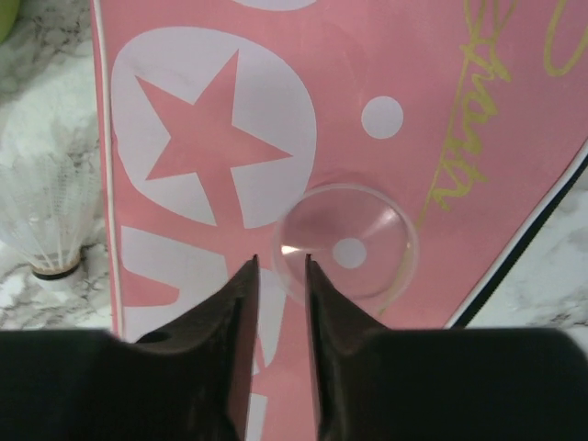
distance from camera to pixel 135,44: 157 millimetres
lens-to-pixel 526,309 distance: 217 millimetres
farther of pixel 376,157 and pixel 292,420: pixel 292,420
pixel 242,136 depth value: 164 millimetres
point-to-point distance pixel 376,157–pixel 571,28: 87 millimetres
